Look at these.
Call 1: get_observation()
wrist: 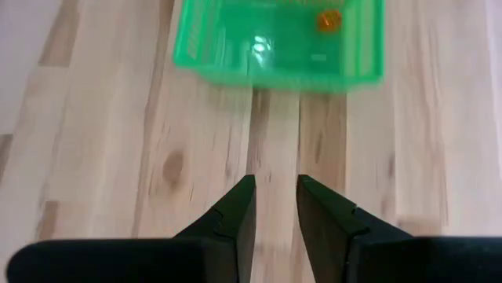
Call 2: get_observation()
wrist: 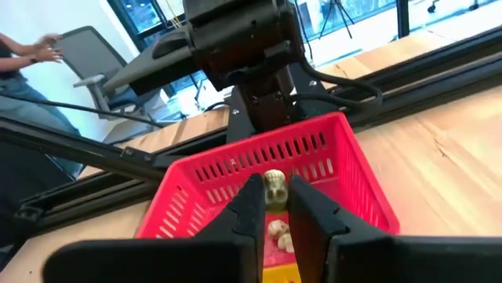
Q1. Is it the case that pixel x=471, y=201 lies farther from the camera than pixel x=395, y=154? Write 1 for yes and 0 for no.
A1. 0

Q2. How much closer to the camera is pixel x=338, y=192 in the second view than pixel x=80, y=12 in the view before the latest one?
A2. 5.4 cm

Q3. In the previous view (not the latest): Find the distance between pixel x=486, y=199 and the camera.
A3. roughly 21.7 cm

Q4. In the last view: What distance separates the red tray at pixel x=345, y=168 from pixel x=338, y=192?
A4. roughly 2.8 cm

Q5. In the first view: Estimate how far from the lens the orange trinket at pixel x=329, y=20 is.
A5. roughly 23.9 cm

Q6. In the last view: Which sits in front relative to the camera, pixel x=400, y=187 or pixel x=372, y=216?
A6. pixel x=372, y=216

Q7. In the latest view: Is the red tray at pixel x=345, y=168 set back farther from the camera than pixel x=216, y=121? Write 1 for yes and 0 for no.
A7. 0

